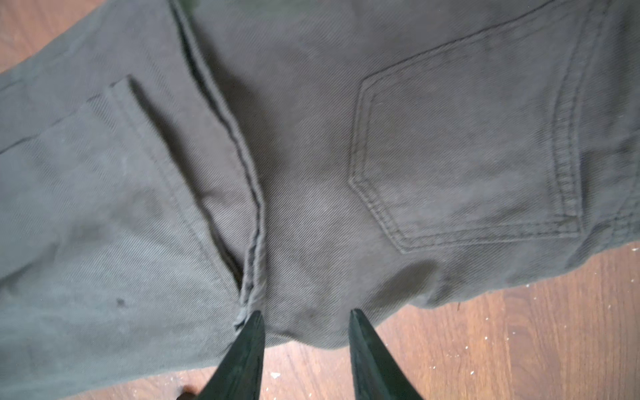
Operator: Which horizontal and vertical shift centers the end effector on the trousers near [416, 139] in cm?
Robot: Slide 6.5 centimetres right and 5.5 centimetres up.
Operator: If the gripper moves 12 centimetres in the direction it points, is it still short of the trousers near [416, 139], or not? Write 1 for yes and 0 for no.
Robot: 0
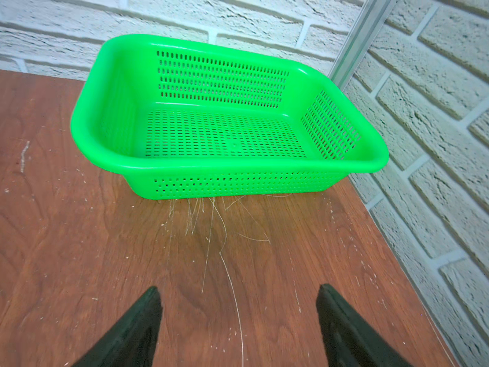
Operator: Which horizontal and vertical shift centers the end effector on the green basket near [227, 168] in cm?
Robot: Slide 1.9 centimetres left and 0.7 centimetres up.
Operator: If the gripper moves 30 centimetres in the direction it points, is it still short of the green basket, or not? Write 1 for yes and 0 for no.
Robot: 0
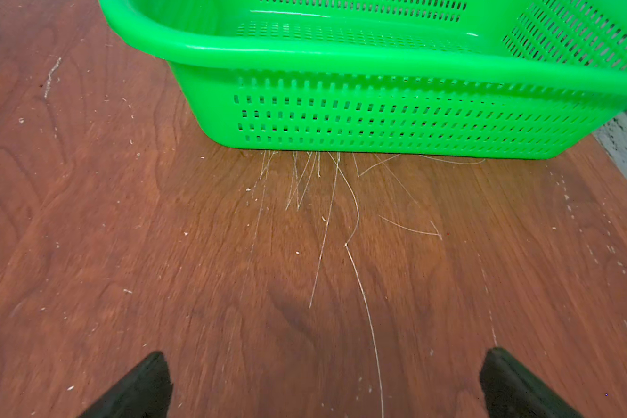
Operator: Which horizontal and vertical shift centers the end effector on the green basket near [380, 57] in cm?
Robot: Slide 2.1 centimetres right and 7.3 centimetres up.
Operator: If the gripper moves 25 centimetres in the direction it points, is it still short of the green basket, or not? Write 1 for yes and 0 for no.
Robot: 0
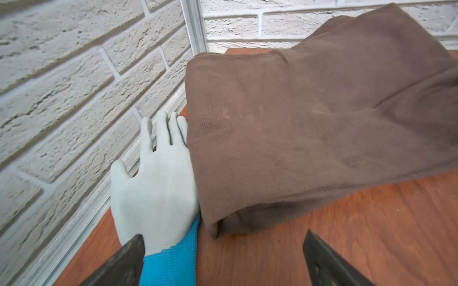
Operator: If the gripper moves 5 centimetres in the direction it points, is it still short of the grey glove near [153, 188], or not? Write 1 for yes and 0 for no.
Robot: 1
